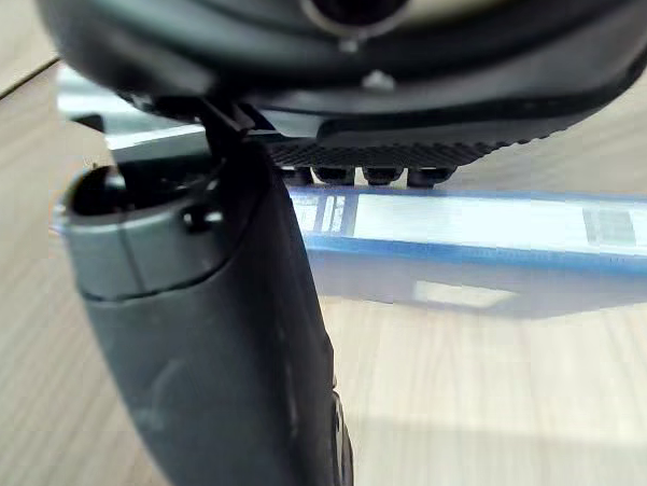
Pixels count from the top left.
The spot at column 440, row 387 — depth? about 15 centimetres
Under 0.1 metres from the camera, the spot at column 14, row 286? no
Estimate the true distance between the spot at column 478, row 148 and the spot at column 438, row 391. about 12 centimetres
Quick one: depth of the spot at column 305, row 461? about 6 centimetres
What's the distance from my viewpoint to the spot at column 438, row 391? about 15 centimetres
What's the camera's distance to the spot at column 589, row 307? about 15 centimetres
